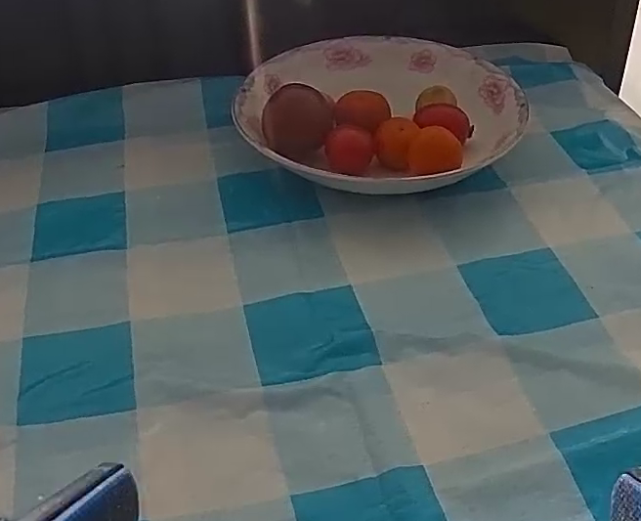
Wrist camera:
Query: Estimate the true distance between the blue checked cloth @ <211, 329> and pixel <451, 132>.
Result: 167 mm
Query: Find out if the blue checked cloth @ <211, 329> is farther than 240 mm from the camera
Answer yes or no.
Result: yes
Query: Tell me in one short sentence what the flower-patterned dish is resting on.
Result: The flower-patterned dish is on a table covered with a checked cloth.
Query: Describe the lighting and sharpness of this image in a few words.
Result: Dim, uneven light; slightly soft detail
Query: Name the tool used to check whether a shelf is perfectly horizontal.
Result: A spirit level
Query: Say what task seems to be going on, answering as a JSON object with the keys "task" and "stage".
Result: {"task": "picking up or placing items at a table", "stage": "gripper open and holding nothing visible"}
